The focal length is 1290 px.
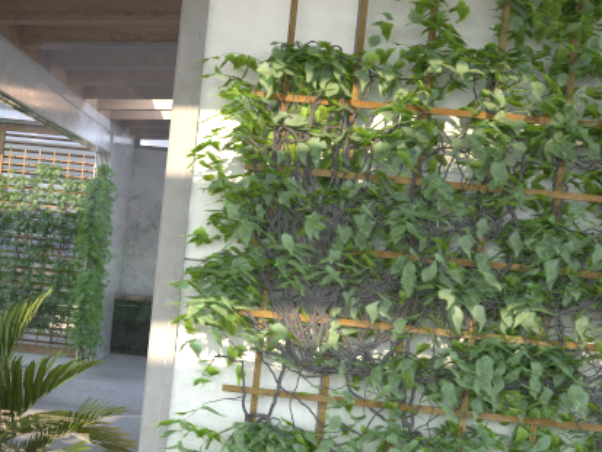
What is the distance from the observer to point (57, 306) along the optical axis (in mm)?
3899

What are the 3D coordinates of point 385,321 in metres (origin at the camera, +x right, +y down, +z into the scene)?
(0.25, 0.29, 3.91)

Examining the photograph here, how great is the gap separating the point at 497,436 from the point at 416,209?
73 cm

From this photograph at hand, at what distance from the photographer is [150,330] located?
3.87m

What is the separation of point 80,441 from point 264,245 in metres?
0.84

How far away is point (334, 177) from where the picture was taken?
376cm

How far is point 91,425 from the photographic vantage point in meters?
3.90

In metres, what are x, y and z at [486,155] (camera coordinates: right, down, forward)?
(0.51, -0.19, 3.66)

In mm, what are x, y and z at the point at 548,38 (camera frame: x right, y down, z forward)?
(698, -532, 3808)

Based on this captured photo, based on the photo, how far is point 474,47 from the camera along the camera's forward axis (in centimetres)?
392

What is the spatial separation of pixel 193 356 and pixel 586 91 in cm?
130

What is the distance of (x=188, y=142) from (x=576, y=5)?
117 cm

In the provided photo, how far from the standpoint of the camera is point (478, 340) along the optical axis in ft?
12.4

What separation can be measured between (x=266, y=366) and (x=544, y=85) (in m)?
1.14

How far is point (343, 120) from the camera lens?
3763mm

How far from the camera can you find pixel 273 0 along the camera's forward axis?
3.91 m

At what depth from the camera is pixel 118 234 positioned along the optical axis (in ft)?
12.8

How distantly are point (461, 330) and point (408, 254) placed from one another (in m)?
0.27
